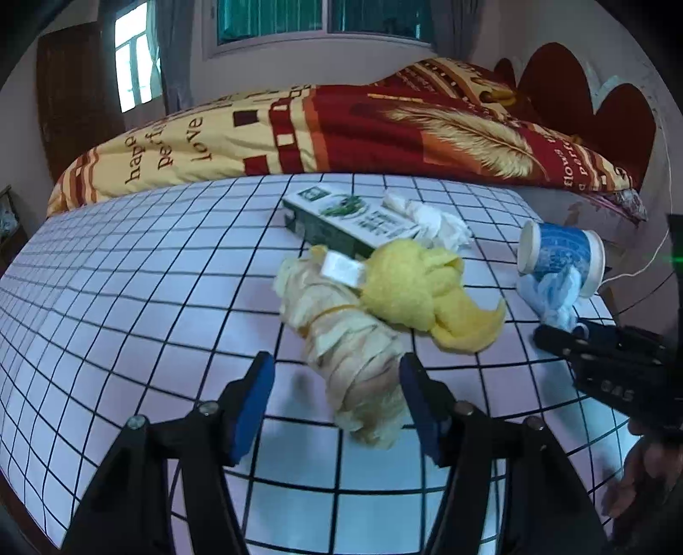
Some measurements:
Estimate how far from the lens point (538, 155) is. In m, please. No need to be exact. Roughly 0.35 m.
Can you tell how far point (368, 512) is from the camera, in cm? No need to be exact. It's about 10 cm away.
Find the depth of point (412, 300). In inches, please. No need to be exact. Approximately 6 in.
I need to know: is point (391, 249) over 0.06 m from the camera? Yes.
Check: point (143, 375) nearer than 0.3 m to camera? Yes.
